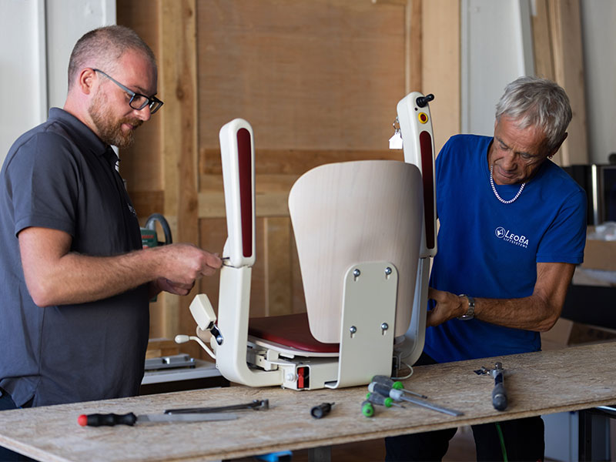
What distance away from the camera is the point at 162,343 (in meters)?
3.17

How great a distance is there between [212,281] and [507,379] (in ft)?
7.70

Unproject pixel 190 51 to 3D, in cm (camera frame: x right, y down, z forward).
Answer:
(-58, -88, 381)

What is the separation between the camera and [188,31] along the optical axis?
380 cm

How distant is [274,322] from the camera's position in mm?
1806

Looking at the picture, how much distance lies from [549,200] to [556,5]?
297cm

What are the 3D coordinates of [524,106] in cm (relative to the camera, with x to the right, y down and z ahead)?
(56, -32, 201)

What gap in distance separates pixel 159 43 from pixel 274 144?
2.59ft

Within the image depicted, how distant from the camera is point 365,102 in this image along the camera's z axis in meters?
4.34

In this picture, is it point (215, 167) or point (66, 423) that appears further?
point (215, 167)

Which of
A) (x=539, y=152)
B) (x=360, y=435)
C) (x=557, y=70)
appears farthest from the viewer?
(x=557, y=70)

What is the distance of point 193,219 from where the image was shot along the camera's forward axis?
152 inches

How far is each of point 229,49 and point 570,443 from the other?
8.11 ft

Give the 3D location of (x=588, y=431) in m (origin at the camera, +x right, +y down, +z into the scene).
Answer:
(0.75, 0.53, 2.05)

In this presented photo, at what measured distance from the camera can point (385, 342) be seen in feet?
5.39

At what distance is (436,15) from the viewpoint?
14.3 ft

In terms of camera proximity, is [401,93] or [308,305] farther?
[401,93]

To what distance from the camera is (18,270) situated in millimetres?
1639

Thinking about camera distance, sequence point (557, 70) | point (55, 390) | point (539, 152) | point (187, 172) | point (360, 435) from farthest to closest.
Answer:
point (557, 70) > point (187, 172) > point (539, 152) > point (55, 390) > point (360, 435)

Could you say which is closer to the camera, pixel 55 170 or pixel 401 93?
pixel 55 170

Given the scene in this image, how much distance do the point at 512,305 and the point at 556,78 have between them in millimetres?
3091

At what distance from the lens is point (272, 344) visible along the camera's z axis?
1644 mm

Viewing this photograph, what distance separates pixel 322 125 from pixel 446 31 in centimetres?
88
